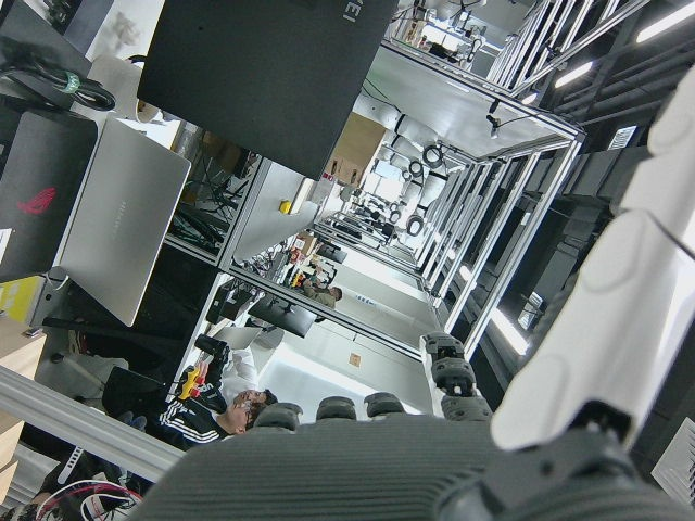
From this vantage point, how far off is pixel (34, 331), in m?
About 0.807 m.
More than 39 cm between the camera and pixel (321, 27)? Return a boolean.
True
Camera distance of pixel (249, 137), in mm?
About 724 mm.
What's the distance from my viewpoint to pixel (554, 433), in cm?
About 8.4 cm.
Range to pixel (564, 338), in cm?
About 9.0 cm.
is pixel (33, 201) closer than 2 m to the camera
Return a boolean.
True
